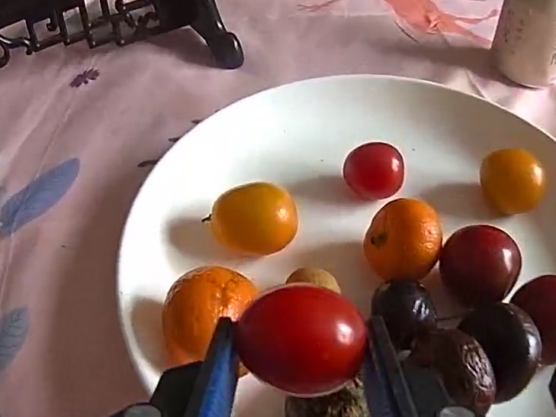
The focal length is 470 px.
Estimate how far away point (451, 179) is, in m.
0.269
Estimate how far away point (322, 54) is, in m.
0.375
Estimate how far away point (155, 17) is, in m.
0.376
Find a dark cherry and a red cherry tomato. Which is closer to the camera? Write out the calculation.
Dark cherry: at (502, 330), depth ≈ 16.3 cm
Red cherry tomato: at (299, 337), depth ≈ 10.5 cm
Compare the depths: 10.5 < 16.3
Closer: red cherry tomato
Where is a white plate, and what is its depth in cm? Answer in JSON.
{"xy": [290, 137], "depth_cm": 27.3}
